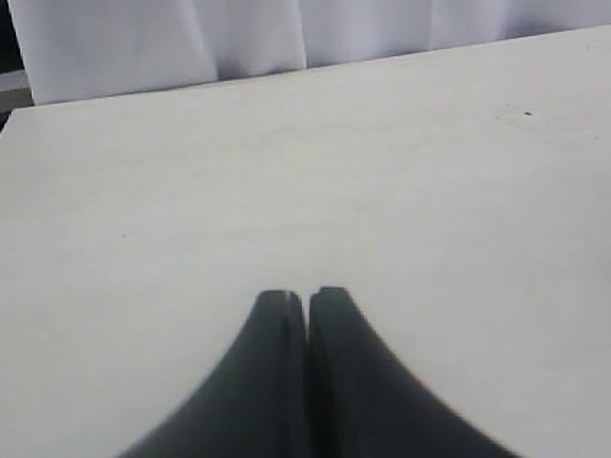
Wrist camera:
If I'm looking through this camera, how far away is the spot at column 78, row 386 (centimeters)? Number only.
37.5
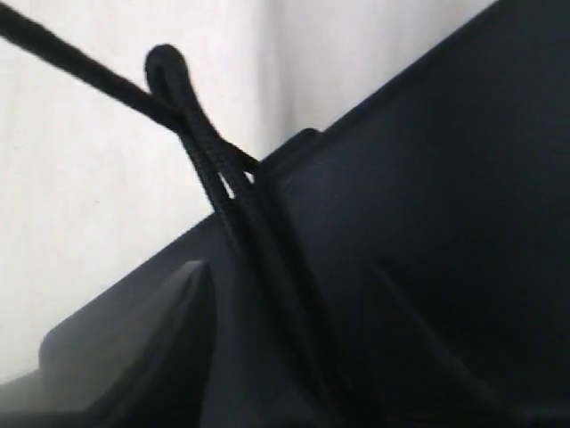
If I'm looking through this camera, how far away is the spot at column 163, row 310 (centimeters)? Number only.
8.7
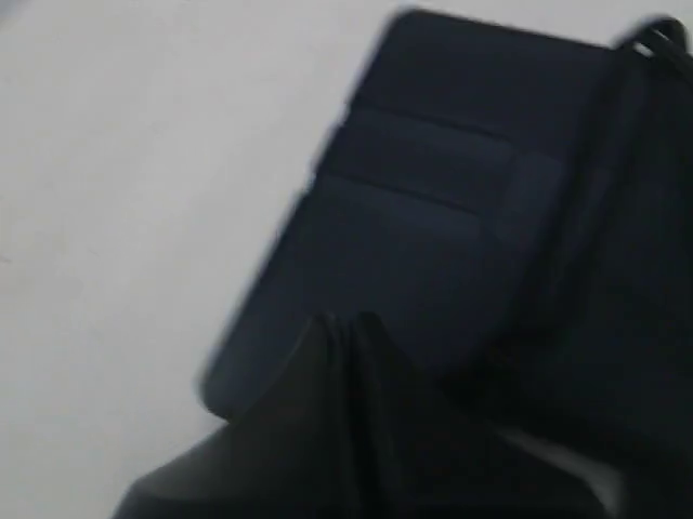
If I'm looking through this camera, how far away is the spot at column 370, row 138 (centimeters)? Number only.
23.8
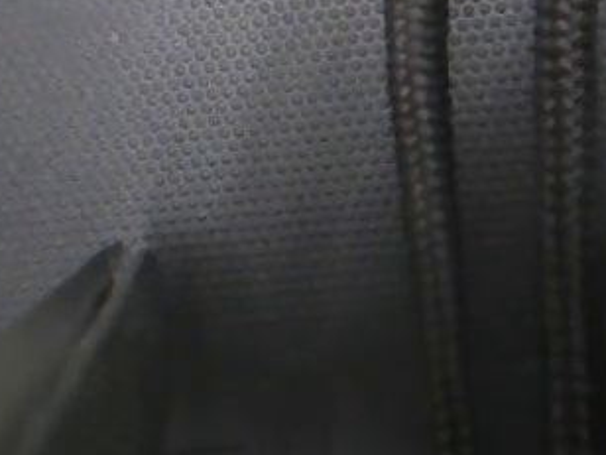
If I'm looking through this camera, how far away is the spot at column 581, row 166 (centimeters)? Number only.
11.2
